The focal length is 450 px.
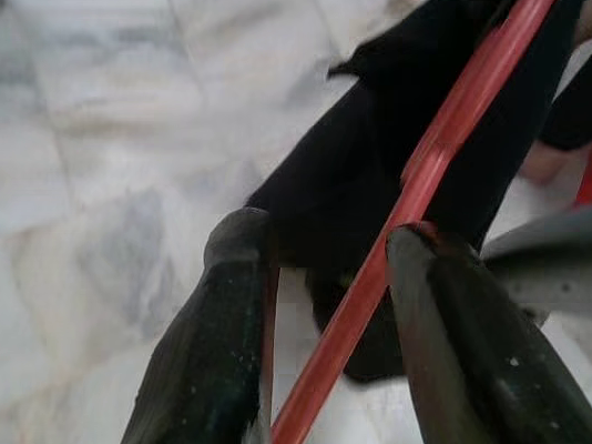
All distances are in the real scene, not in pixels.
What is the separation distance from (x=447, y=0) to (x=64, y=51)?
882 millimetres

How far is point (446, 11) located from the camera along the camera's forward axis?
191 millimetres

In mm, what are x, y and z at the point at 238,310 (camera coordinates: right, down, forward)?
(-8, 12, 61)

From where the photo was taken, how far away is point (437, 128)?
0.158 metres

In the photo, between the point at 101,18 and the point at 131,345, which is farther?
the point at 101,18

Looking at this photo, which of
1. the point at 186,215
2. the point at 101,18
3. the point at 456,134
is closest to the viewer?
the point at 456,134

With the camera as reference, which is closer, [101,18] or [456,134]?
[456,134]

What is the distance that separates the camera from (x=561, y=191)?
96.2 centimetres

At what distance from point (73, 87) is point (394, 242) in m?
0.906

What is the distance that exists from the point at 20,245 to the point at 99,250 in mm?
123

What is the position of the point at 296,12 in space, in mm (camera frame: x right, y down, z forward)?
(1, -469, 999)

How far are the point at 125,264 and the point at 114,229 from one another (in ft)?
0.219

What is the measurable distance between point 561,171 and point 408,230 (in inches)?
41.24

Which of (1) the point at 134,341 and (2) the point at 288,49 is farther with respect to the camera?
(2) the point at 288,49

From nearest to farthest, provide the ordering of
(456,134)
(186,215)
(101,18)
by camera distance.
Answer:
(456,134)
(186,215)
(101,18)

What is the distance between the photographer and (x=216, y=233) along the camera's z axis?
0.295 feet

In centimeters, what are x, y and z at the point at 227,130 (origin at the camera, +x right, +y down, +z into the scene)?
(-13.1, -17.6, 86.8)

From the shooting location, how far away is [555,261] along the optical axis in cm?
34.2

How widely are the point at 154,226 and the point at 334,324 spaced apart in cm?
68.0

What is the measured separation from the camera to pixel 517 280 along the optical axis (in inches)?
14.96

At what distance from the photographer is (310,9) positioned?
1.011m

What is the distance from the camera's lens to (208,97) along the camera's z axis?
88.6 cm

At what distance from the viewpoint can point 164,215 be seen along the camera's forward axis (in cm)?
78.7
